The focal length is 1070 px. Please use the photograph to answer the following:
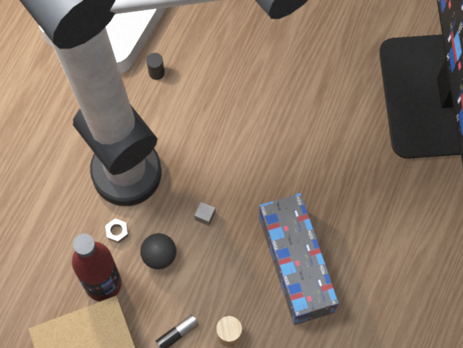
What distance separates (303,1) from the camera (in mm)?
1280

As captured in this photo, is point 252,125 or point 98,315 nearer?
point 98,315

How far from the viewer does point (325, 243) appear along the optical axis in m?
1.732

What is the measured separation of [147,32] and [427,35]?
18.98 inches

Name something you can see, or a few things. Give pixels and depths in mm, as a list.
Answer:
- cube (205, 214): 1721 mm
- cylinder (228, 331): 1637 mm

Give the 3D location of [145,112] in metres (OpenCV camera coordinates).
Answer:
(-0.145, -0.103, 1.808)

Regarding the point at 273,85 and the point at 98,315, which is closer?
the point at 98,315

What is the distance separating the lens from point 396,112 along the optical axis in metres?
1.796

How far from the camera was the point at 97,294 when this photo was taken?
165.4 centimetres

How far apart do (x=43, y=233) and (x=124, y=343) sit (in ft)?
0.811

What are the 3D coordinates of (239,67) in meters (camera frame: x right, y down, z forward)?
(0.013, -0.183, 1.836)

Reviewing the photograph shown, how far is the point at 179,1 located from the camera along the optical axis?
1204mm

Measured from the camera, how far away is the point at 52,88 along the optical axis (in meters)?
1.823

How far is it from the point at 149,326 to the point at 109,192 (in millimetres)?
224

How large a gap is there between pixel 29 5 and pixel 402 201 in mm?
813

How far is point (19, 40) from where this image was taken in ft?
6.082

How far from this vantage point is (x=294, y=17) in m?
1.868
